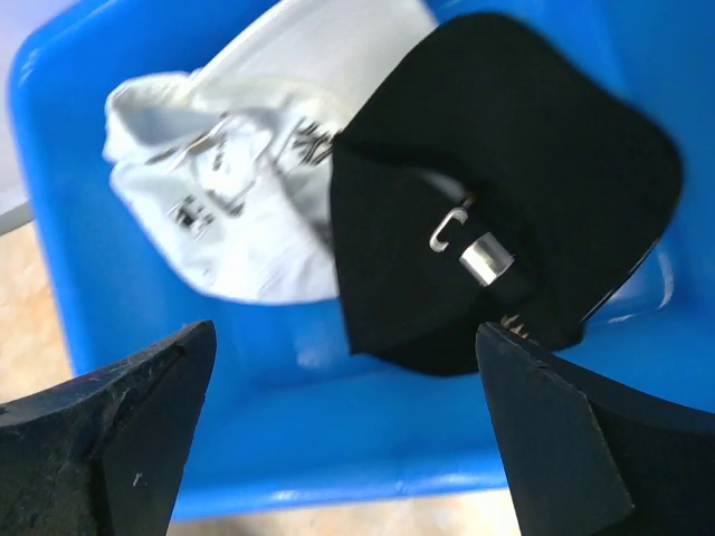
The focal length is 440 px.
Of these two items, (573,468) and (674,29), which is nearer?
(573,468)

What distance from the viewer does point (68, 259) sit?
277 mm

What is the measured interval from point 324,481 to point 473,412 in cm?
8.6

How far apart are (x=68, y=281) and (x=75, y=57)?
13.7 centimetres

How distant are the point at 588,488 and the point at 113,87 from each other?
1.103ft

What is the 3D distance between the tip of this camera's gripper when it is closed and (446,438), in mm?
106

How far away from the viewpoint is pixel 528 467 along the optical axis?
4.27 inches

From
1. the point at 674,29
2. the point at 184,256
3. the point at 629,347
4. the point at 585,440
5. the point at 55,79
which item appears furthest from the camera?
the point at 184,256

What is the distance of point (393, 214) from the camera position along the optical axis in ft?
0.83

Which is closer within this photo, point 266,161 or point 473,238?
point 473,238

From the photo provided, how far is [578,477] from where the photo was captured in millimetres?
86

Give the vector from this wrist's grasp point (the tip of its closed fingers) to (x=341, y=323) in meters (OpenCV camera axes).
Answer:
(-0.009, 0.019, 0.188)

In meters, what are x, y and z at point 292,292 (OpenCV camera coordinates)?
(-0.049, 0.015, 0.327)

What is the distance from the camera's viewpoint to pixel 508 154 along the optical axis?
0.800 ft

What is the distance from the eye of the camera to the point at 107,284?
11.57 inches

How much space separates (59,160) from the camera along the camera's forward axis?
284mm

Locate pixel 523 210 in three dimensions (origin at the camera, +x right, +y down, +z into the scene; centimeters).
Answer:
(9.1, -3.4, 23.8)

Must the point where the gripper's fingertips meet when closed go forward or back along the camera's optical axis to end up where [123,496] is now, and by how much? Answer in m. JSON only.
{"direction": "back", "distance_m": 0.058}

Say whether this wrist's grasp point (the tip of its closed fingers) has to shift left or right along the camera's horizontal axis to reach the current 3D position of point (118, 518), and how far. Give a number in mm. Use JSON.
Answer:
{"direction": "left", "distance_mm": 46}

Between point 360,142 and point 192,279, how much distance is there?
16.6 cm

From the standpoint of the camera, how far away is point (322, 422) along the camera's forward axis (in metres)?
0.28

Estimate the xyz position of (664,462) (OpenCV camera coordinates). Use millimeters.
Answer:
(44, 28, 63)

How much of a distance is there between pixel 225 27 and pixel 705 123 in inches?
10.49

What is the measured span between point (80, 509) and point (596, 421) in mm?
94

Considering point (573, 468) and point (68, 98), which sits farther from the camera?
point (68, 98)

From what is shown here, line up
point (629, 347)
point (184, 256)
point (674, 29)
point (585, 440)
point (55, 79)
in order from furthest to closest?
point (184, 256), point (55, 79), point (629, 347), point (674, 29), point (585, 440)

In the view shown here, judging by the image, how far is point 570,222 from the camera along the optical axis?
0.748ft
